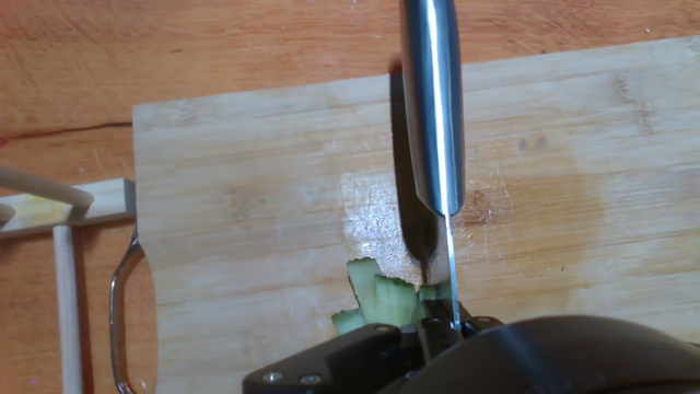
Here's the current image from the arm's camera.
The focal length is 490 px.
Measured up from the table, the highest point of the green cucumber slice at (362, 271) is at 2.3cm.
